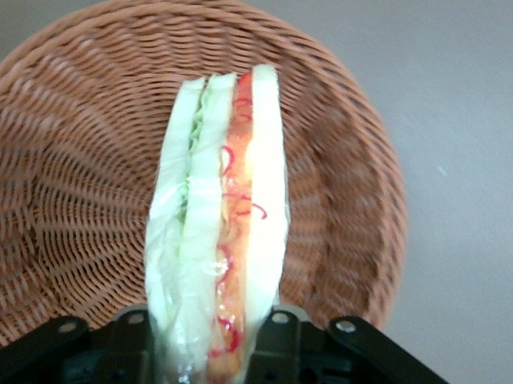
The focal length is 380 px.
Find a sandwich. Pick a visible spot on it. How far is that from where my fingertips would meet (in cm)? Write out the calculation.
Where the fingertips would meet: at (219, 286), depth ≈ 16.3 cm
Sandwich: at (221, 210), depth ≈ 12.9 cm
Ahead = object depth − fingertip depth = 12.9 − 16.3 = -3.4 cm
Right of the fingertips ≈ 0.3 cm
Down from the fingertips ≈ -3.7 cm
Straight-line distance = √(ahead² + right² + down²) = √((-3.4)² + 0.3² + (-3.7)²) = 5.0 cm
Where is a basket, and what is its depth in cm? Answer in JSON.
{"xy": [50, 180], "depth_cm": 27.2}
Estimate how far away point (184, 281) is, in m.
0.116
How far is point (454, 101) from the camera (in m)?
0.288
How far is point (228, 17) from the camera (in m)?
0.225
